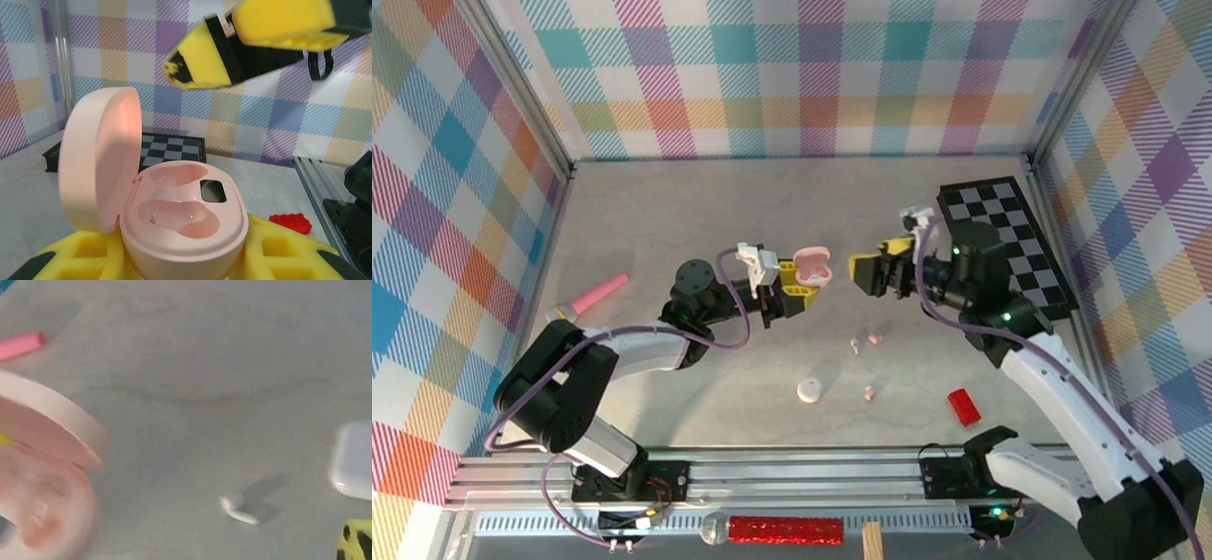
What's the distance between the white case @ 368,461 and pixel 254,360? Use inches. A rough figure will do. Just the number.
=> 6
What's farther from the viewpoint: pixel 251,422 or the white case @ 368,461?
=> pixel 251,422
Is pixel 144,302 at less than 10 inches from the camera? Yes or no?
=> no
What distance is the white bud @ 236,507 from the camera at? Use inches. A rough figure will do. Just the number.
=> 16
